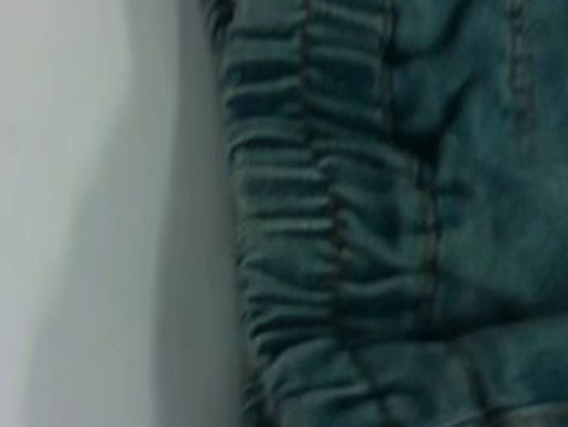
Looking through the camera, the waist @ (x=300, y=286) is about 8.4 inches away.
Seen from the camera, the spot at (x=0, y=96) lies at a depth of 7.5 inches.
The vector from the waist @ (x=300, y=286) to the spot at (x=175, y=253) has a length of 1.1 inches.
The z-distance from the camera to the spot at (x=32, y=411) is 7.2 inches.
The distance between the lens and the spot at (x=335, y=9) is 8.7 inches.
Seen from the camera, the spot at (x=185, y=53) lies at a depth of 8.5 inches.
